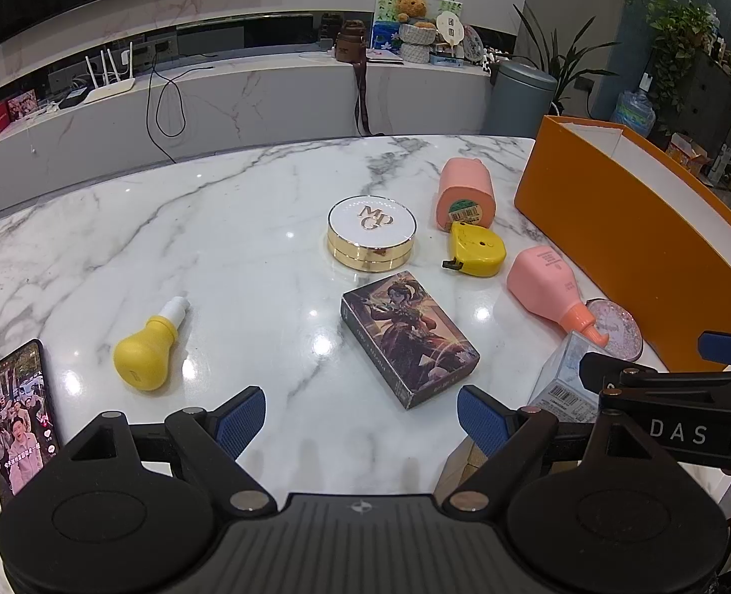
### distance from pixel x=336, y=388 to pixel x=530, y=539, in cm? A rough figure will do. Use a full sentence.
Measured point to point, pixel x=336, y=388 and pixel x=530, y=539 are 20 cm apart.

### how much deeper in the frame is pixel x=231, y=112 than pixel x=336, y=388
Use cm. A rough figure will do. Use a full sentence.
From the camera, pixel x=231, y=112 is more distant than pixel x=336, y=388 by 93 cm.

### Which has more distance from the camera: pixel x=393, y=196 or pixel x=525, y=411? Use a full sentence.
Between pixel x=525, y=411 and pixel x=393, y=196, the object deeper in the scene is pixel x=393, y=196.

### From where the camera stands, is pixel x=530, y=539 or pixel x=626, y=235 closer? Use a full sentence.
Weighing pixel x=530, y=539 against pixel x=626, y=235 for camera distance, the nearer is pixel x=530, y=539.

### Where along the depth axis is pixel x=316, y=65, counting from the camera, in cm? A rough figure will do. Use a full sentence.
Measured from the camera, pixel x=316, y=65 is 114 cm away.

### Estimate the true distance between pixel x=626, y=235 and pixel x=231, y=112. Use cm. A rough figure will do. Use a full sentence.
The straight-line distance between pixel x=626, y=235 and pixel x=231, y=112 is 129 cm.

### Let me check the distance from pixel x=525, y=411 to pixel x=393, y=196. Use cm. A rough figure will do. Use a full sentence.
Between pixel x=525, y=411 and pixel x=393, y=196, the distance is 32 cm.

